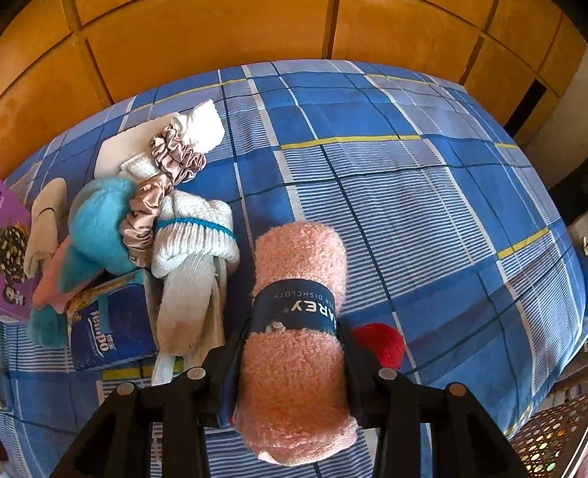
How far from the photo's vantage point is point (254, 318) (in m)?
0.098

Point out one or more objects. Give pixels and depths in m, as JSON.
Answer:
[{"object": "pink dishcloth roll", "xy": [296, 342], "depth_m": 0.082}]

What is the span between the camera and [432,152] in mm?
233

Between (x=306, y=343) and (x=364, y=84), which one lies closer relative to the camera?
(x=306, y=343)

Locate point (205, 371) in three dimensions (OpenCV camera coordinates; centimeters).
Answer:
(-3.1, 4.5, 7.1)

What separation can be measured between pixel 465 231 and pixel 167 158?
0.262m

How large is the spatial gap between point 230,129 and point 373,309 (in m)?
0.210

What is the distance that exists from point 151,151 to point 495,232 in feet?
1.113

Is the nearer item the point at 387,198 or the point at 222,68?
the point at 387,198

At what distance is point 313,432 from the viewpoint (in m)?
0.061

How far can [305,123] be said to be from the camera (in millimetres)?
233

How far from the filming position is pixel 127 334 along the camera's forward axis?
4.27 inches

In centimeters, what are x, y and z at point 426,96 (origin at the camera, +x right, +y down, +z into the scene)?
(21.2, -23.5, 30.3)

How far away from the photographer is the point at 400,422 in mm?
48

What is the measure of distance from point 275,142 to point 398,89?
0.241 meters

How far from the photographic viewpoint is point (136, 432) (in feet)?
0.141

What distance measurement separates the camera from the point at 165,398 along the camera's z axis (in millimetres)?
61

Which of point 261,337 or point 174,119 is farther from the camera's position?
point 174,119
